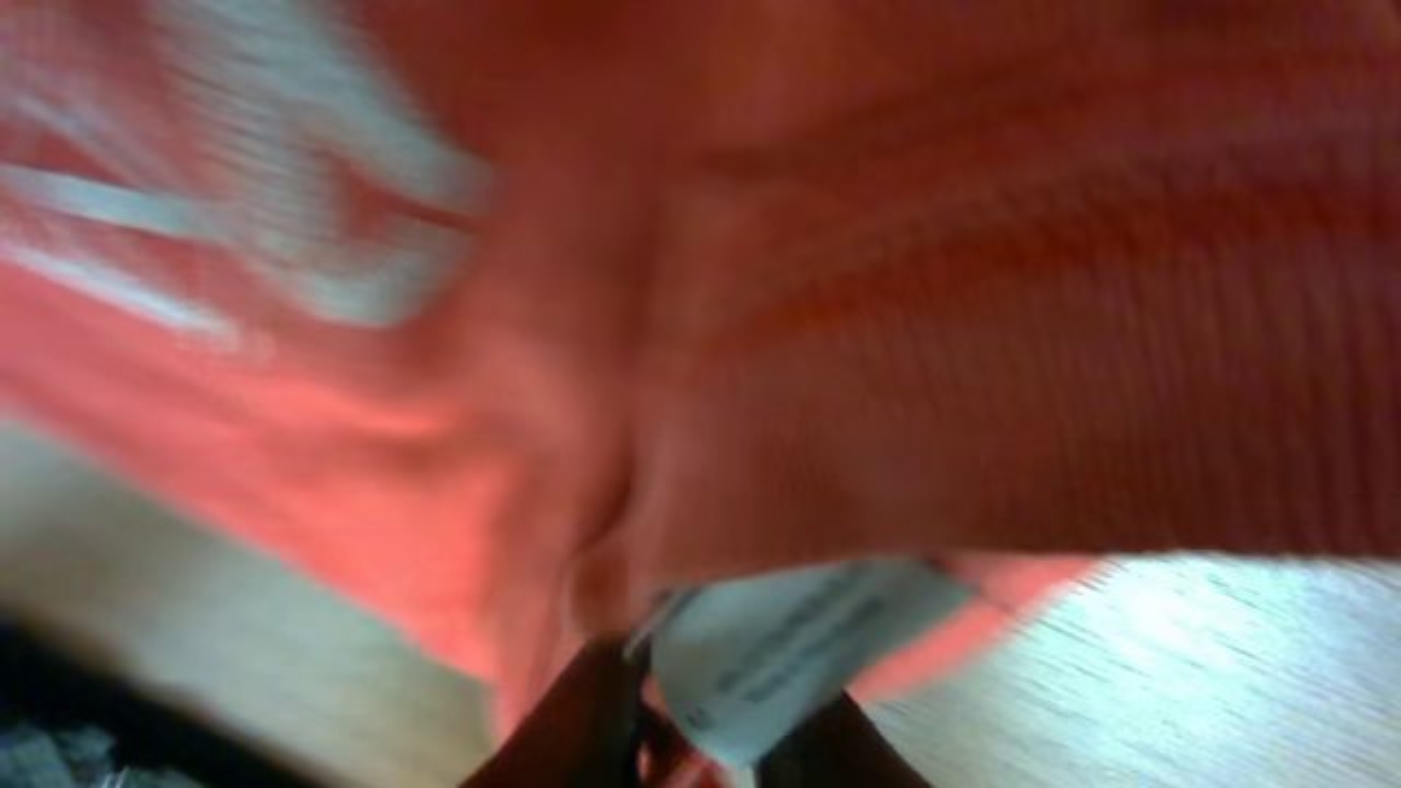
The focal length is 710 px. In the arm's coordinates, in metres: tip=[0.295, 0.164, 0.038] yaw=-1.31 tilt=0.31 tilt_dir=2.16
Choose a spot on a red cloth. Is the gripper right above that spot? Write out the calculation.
Red cloth: at (576, 307)
Going straight down, the gripper lands at: (784, 414)
Error right in the image ≈ -0.046 m
Error up in the image ≈ 0.017 m
Image right, in the arm's axes = (cos(yaw), sin(yaw)) = (cos(-1.31), sin(-1.31)) = (0.258, -0.966)
Image up, in the arm's axes = (-sin(yaw), cos(yaw)) = (0.966, 0.258)
Move = error right × image right + error up × image up = -0.046 × (0.258, -0.966) + 0.017 × (0.966, 0.258) = (0.005, 0.049) m
Target = tip + move = (0.295, 0.164) + (0.005, 0.049) = (0.300, 0.213) m
Distance to move = √(0.005² + 0.049²) = 0.049 m
Lined up (within 0.02 m)? 0.049 ≥ 0.02, so no
